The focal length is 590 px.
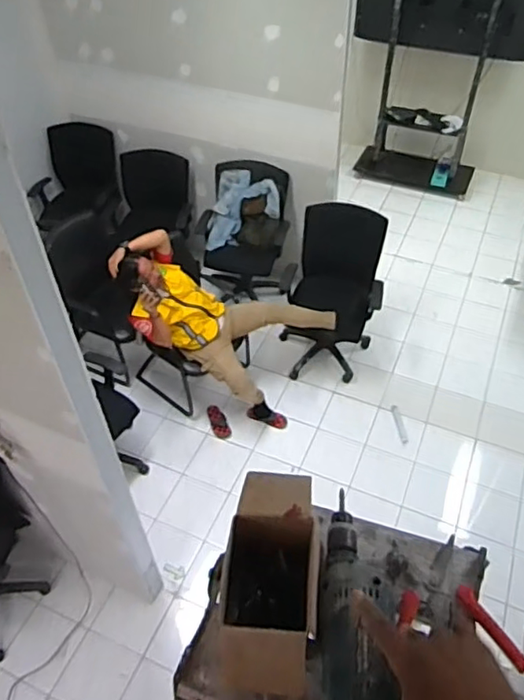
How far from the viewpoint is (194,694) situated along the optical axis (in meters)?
0.602

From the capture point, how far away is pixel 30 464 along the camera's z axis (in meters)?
2.474

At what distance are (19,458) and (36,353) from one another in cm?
59.7

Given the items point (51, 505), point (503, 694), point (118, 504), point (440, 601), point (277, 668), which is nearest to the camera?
point (503, 694)

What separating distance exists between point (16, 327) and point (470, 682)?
1.753 metres

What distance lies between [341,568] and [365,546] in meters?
0.097

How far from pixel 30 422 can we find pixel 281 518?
1.894 metres

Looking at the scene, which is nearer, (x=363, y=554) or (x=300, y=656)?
(x=300, y=656)

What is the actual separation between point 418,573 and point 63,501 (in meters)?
2.331

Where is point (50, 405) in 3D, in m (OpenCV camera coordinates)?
(-0.813, 0.214, 2.294)

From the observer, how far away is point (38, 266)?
58.33 inches

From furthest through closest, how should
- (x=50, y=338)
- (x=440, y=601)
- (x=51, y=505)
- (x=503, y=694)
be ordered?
(x=51, y=505) → (x=50, y=338) → (x=440, y=601) → (x=503, y=694)

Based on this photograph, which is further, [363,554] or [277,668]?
[363,554]

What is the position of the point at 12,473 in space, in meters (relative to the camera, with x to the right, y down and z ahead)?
(-1.009, 0.499, 2.432)

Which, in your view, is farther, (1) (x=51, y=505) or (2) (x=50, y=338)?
(1) (x=51, y=505)

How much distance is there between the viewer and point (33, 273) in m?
1.470

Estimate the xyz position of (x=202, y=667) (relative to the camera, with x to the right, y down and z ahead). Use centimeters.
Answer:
(-6.0, 32.0, 61.3)

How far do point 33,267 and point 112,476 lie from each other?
3.435 ft

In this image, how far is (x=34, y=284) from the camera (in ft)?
4.895

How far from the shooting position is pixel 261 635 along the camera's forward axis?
0.568 meters

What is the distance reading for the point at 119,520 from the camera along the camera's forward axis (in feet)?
8.515

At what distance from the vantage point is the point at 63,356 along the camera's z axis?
1.725 m

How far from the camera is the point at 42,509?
8.844ft
